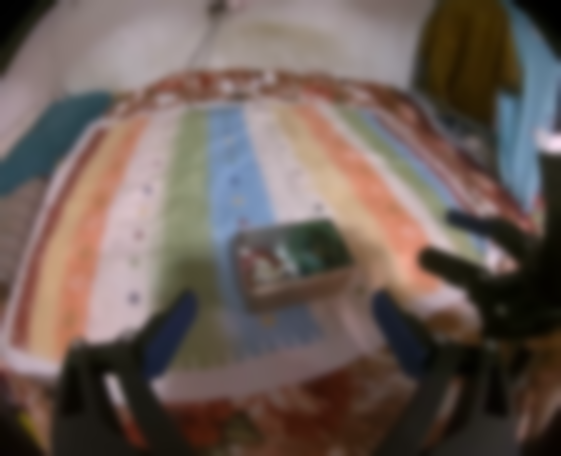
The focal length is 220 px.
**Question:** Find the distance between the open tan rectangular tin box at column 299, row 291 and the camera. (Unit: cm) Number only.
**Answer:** 25.3

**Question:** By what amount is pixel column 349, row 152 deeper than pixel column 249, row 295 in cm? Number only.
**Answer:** 34.5

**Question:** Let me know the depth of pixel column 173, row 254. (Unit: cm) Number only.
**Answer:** 30.3

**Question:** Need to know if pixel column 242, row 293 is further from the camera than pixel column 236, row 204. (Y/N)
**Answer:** N

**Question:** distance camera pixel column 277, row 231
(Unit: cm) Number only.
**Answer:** 30.2

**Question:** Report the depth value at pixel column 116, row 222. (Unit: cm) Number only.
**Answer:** 31.9

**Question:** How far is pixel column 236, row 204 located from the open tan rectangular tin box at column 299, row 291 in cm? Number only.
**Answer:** 21.4

